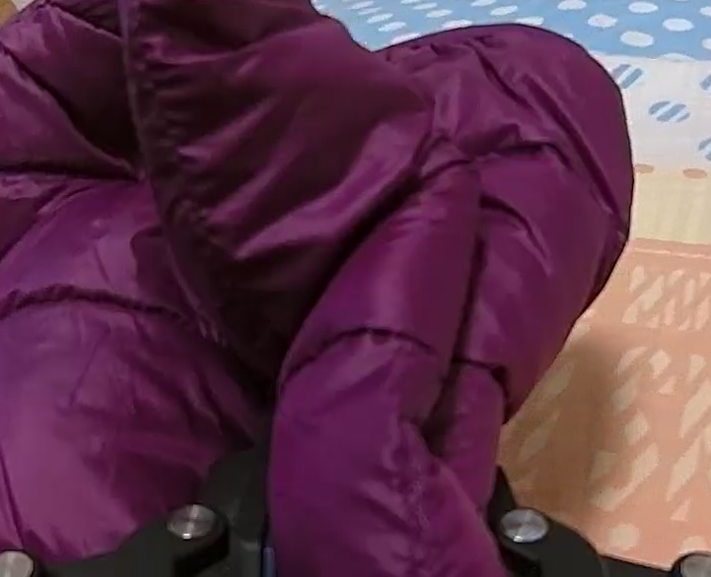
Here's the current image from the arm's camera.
Point [75, 56] appears at a camera distance of 14.8 cm.
Point [186, 344] has a depth from the camera of 12.6 cm.
The distance from the camera to point [297, 454] comes out to 8.2 cm.
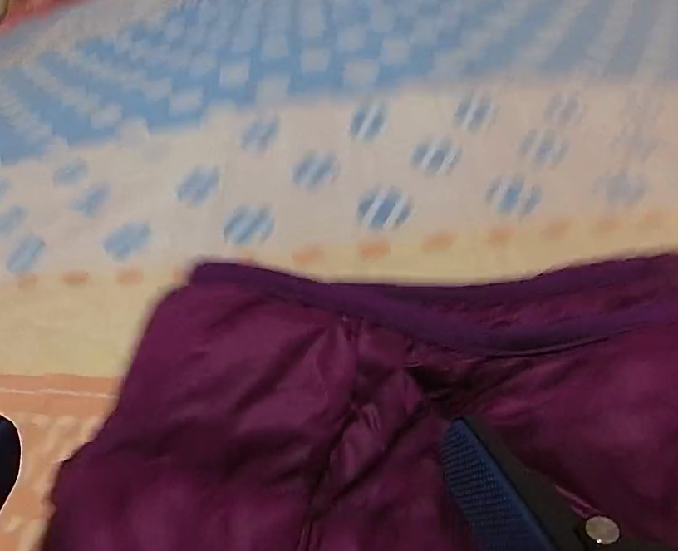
Point [103, 44] appears at a camera distance of 54.7 cm.
Point [22, 61] has a depth from the camera of 59.6 cm.
The distance from the camera to point [50, 450] comes out to 17.4 cm.
